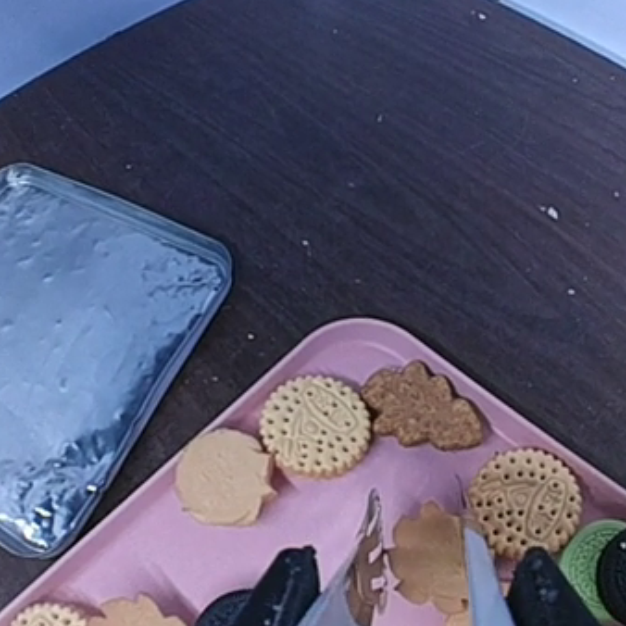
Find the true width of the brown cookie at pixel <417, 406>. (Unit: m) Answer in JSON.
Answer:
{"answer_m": 0.045}
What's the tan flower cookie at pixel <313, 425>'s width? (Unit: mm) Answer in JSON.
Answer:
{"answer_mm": 46}
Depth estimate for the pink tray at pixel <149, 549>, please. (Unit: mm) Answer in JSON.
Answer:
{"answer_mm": 225}
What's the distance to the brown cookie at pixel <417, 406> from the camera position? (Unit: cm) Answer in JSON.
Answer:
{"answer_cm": 26.5}
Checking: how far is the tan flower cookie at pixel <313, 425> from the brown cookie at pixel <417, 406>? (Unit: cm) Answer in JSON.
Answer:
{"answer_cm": 4.5}
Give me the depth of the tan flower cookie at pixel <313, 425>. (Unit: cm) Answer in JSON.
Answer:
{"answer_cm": 25.7}
